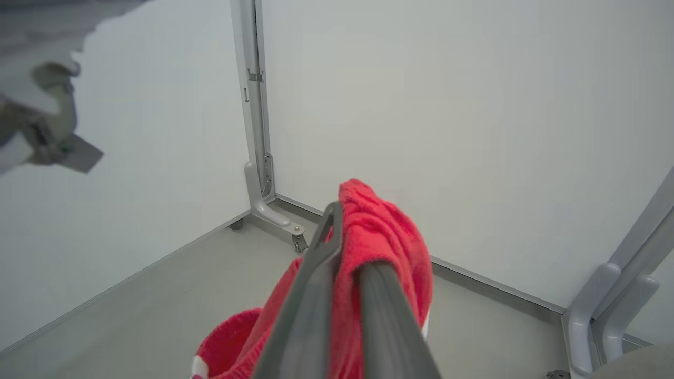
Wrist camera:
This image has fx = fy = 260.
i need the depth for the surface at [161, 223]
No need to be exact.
63 centimetres
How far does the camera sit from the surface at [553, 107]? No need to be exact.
47 centimetres
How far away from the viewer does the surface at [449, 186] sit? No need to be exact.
63 centimetres
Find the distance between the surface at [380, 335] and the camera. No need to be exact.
6 centimetres
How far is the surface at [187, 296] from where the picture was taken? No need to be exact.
67 centimetres
